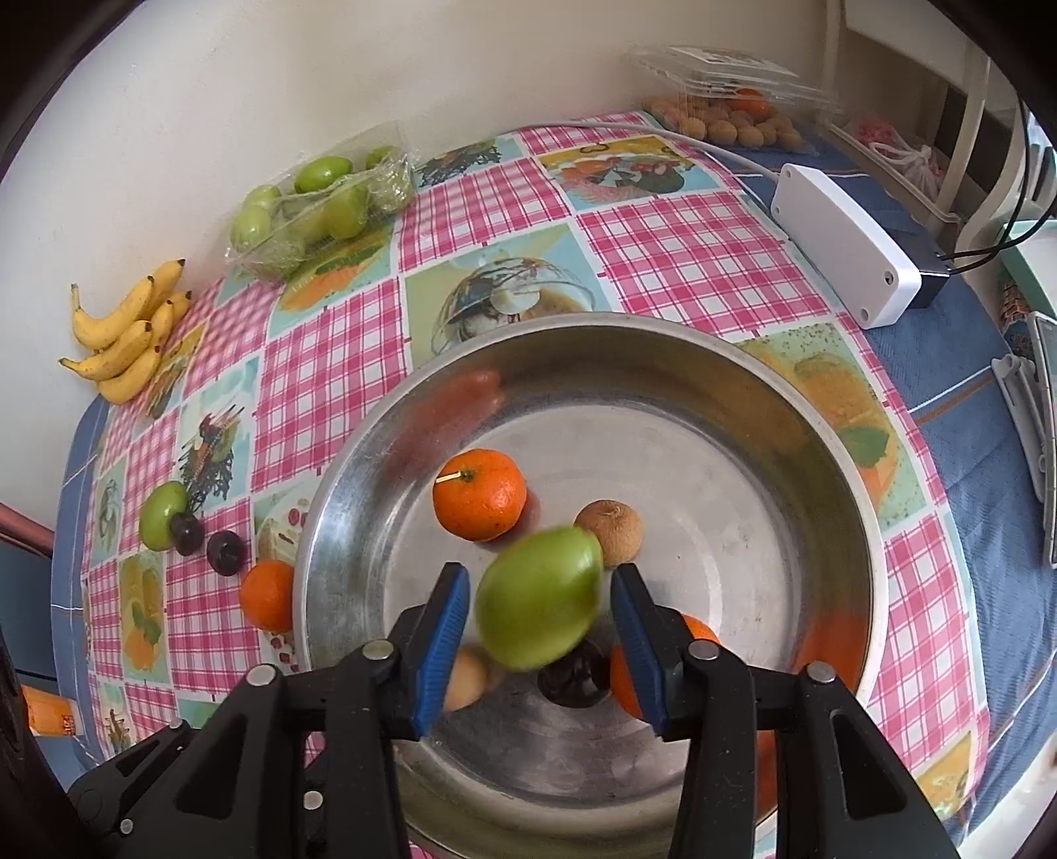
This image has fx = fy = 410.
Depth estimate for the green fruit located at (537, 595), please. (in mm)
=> Approximately 122mm.
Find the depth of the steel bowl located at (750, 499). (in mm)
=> Roughly 153mm from the viewpoint.
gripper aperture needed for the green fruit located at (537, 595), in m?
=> Probably around 0.042m.
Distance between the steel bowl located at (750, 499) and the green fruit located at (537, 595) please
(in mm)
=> Best guess: 98mm.
